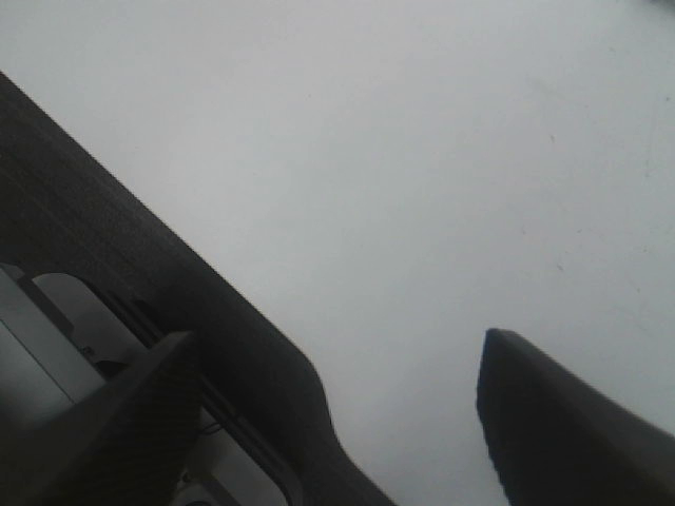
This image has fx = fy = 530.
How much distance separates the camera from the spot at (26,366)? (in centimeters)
about 49.2 cm
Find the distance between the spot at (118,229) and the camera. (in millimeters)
about 965 mm
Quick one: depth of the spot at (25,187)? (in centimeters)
about 100.2 cm
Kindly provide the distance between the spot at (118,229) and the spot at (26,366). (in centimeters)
about 50.3 cm
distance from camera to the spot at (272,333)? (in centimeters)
about 32.1 cm
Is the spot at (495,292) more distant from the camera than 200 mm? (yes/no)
yes
